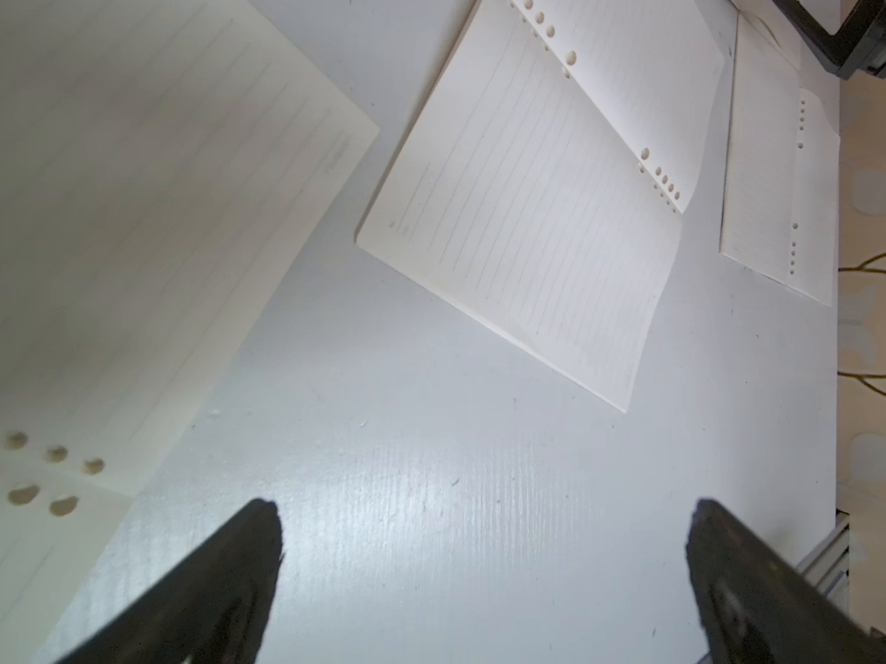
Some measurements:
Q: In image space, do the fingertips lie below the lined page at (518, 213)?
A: yes
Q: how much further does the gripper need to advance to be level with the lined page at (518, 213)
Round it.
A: approx. 16 cm
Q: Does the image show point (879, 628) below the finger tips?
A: yes
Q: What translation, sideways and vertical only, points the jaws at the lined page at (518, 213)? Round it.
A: right: 2 cm, up: 1 cm
